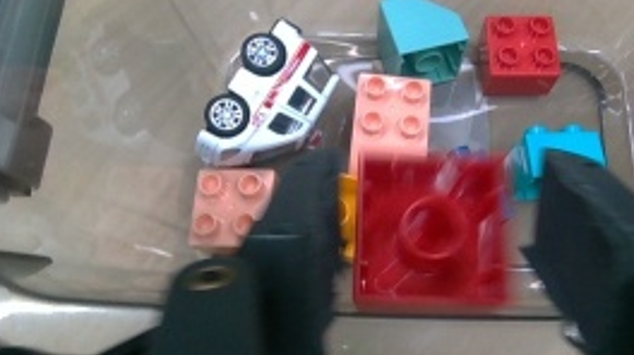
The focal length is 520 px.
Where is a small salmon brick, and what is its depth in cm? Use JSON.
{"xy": [231, 207], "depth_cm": 20.4}
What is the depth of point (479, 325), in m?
0.096
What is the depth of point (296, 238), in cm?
7.5
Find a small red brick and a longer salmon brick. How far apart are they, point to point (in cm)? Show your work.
Small red brick: pixel (519, 53), depth ~ 23.1 cm
Longer salmon brick: pixel (392, 118), depth ~ 21.9 cm
Difference across the image ~ 6.4 cm
Depth difference = 23.1 - 21.9 = 1.2 cm
Straight-line distance = sqrt(difference across the image**2 + depth difference**2) = sqrt(6.4**2 + 1.2**2) = 6.5 cm
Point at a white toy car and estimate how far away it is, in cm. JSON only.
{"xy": [265, 99], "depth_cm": 20.1}
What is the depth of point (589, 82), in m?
0.258
